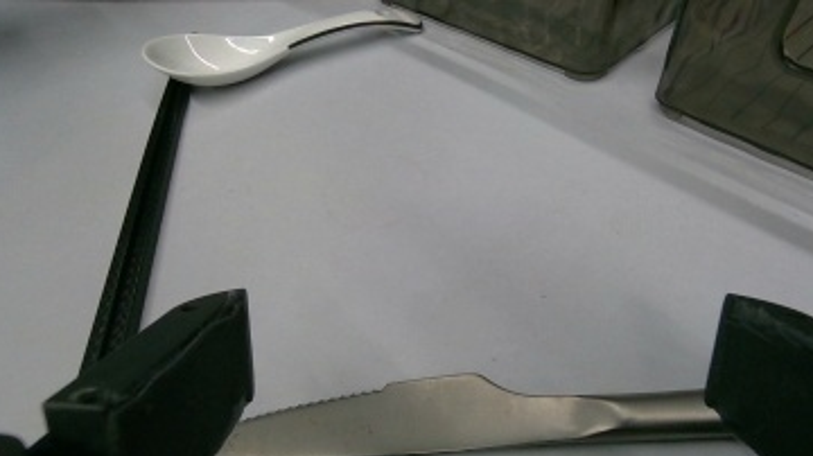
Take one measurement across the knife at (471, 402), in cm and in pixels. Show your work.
Real span ≈ 1.9 cm
Edge pixels: (470, 376), (474, 449)
Span in pixels = √((474 − 470)² + (449 − 376)²) = 73 px
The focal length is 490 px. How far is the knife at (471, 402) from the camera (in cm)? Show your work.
Distance from the camera = focal length × real span ÷ span in pixels = 490 × 1.9 ÷ 73 = 12.8 cm
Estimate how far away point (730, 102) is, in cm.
16.7
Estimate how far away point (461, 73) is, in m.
0.224
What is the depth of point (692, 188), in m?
0.164
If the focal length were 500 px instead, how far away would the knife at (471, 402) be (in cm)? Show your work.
Distance from the camera = focal length × real span ÷ span in pixels = 500 × 1.9 ÷ 73 = 13.0 cm
